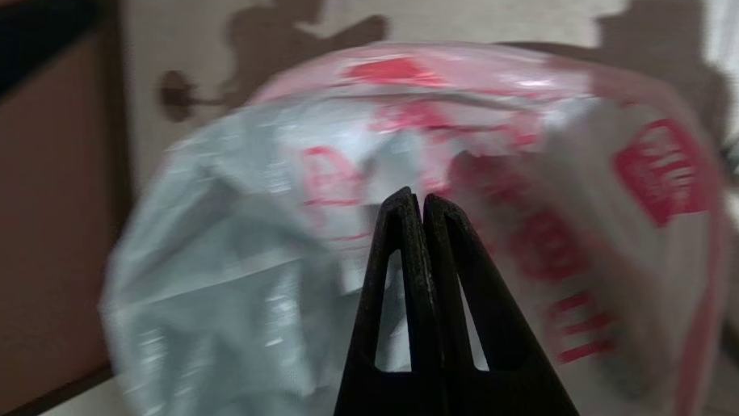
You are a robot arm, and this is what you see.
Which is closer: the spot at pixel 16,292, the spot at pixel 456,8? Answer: The spot at pixel 456,8.
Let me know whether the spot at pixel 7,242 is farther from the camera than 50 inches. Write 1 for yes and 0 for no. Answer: 0
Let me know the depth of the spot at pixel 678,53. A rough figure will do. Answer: 14 inches.
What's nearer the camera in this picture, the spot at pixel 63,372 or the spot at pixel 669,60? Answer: The spot at pixel 669,60.
